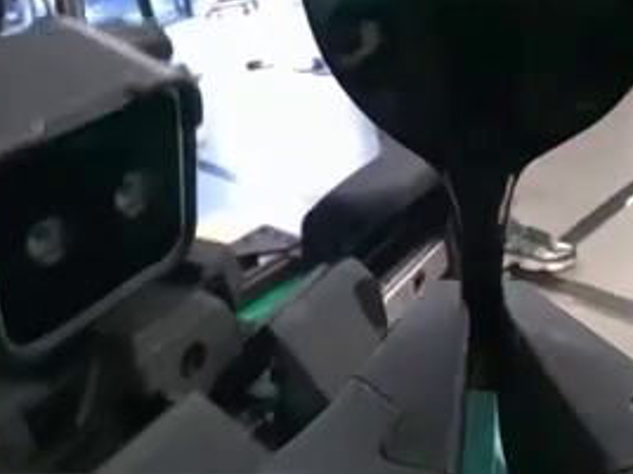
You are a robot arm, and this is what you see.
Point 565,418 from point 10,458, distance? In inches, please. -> 4.7 in
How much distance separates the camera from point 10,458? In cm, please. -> 15.7 cm
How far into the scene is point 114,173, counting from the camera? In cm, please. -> 15.3 cm
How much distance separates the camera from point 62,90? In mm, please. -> 144 mm
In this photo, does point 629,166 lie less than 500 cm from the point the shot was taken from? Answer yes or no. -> yes
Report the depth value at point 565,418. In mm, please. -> 71 mm
